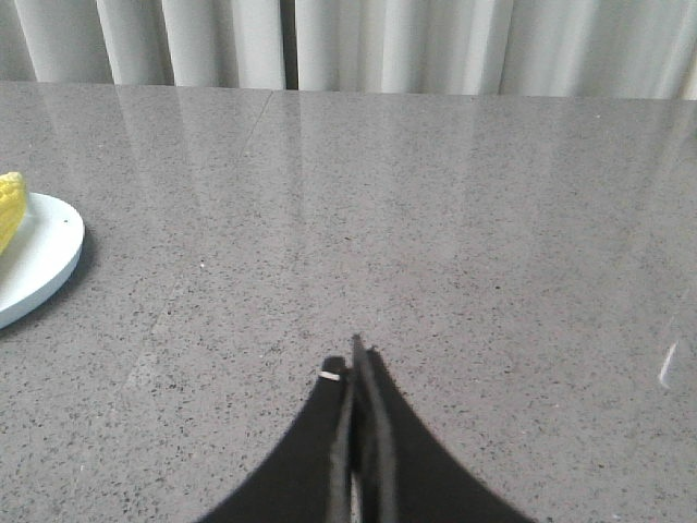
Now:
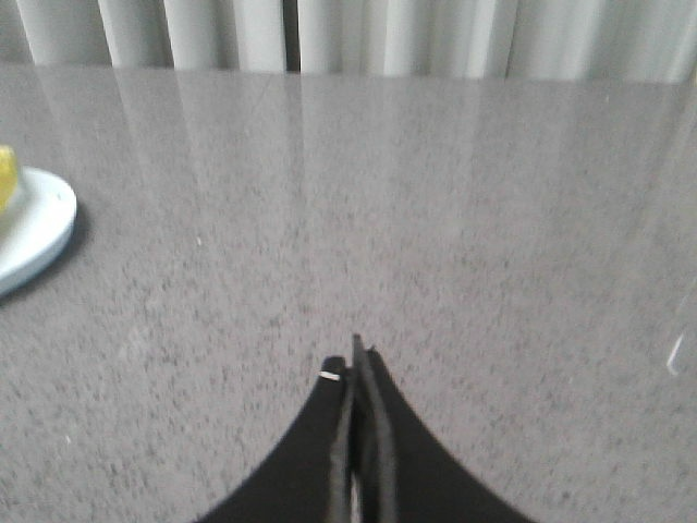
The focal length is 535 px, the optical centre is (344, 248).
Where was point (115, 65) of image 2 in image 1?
[117, 84]
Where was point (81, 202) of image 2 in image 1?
[87, 226]
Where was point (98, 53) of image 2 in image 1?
[100, 72]
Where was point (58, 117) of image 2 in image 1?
[62, 137]
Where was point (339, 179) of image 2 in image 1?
[337, 201]
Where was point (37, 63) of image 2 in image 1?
[40, 82]
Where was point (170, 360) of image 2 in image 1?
[177, 386]
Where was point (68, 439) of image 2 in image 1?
[82, 467]
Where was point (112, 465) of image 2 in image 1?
[125, 492]
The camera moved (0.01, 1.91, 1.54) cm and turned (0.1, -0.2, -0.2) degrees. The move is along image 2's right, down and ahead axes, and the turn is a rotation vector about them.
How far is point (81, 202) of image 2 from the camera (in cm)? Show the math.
In image 1: (87, 226)
Lens distortion: small
With the camera's turn undone = (87, 226) rotated by (-0.1, 0.2, 0.2) degrees = (89, 226)
Shift in y = 226 − 202 = 24 px
Pixels from centre = 226 − 248 = -22 px
Depth = (focal length × move down − pixels from centre × move ahead) ÷ shift = (535 × 1.91 − (-22) × 1.54) ÷ 24 = (1021.85 − (-33.88)) ÷ 24 = 1055.73 ÷ 24 = 44.0 cm
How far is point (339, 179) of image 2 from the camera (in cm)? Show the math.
In image 1: (337, 201)
Lens distortion: small
With the camera's turn undone = (337, 201) rotated by (-0.1, 0.2, 0.2) degrees = (339, 202)
Shift in y = 202 − 179 = 23 px
Pixels from centre = 202 − 248 = -46 px
Depth = (focal length × move down − pixels from centre × move ahead) ÷ shift = (535 × 1.91 − (-46) × 1.54) ÷ 23 = (1021.85 − (-70.84)) ÷ 23 = 1092.69 ÷ 23 = 47.5 cm
